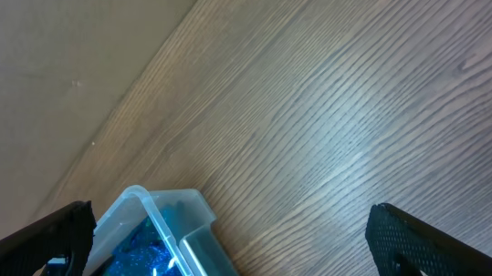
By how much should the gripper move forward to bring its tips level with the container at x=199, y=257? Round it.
~20cm
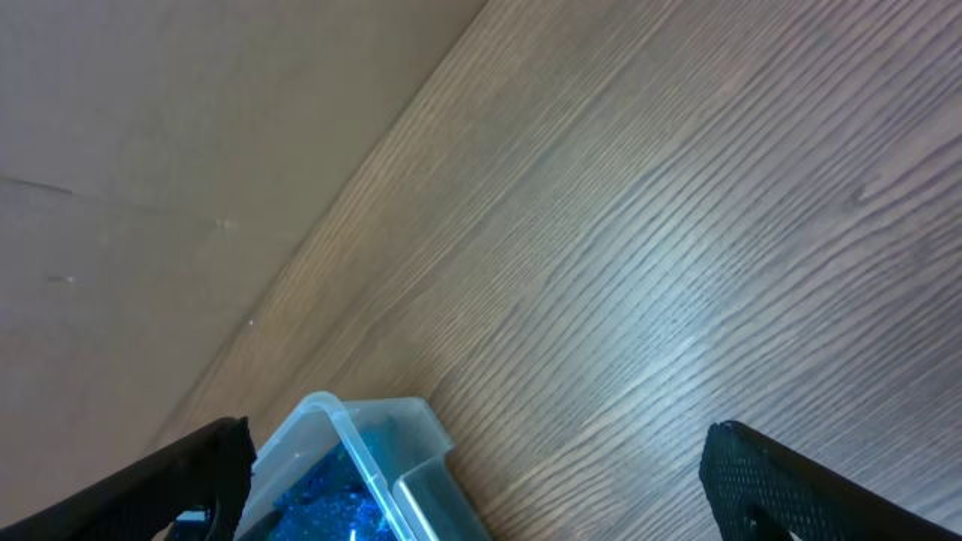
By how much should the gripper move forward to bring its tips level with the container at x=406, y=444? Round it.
~26cm
